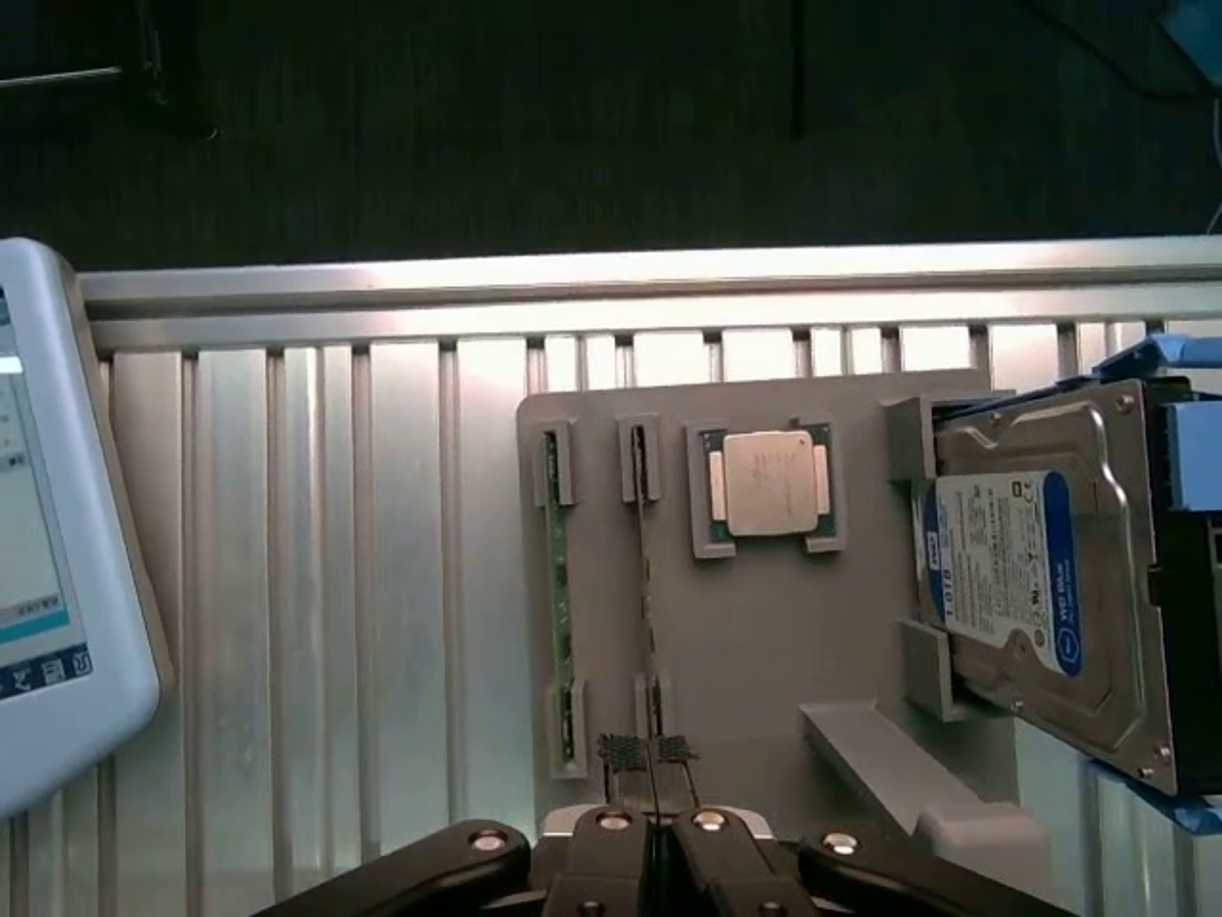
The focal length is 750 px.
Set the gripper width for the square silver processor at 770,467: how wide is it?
3.8 centimetres.
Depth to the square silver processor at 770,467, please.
31.4 centimetres.
